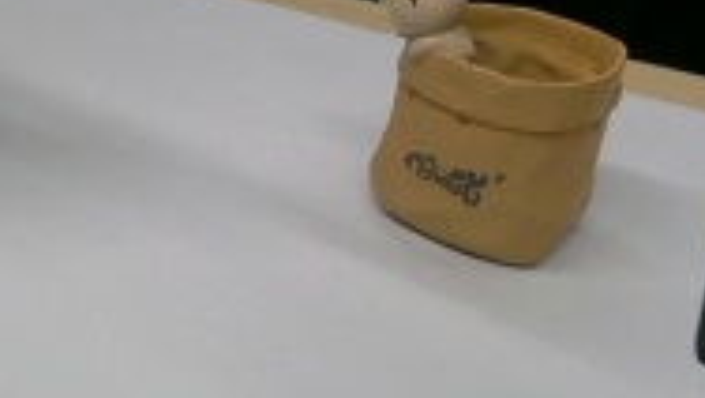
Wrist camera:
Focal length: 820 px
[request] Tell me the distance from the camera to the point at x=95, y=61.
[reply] From the lens, the point at x=95, y=61 is about 45.2cm away.
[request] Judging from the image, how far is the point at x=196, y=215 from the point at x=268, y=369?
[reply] The 3D distance between the point at x=196, y=215 and the point at x=268, y=369 comes to 9.0cm.
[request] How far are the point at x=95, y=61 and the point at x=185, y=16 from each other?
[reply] distance from the point at x=95, y=61 to the point at x=185, y=16 is roughly 8.2cm
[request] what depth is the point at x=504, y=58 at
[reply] The camera's distance to the point at x=504, y=58 comes out to 34.1cm.
